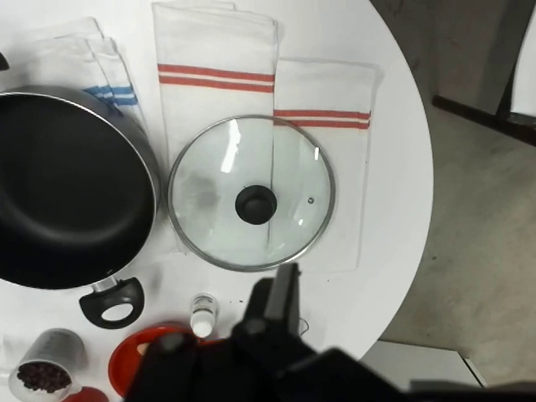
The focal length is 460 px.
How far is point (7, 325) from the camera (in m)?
0.700
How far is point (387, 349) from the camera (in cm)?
163.5
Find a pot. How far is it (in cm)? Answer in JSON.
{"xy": [46, 181], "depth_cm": 62.4}
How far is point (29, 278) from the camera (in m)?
0.595
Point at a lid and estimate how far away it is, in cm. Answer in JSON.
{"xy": [252, 181], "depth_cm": 67.9}
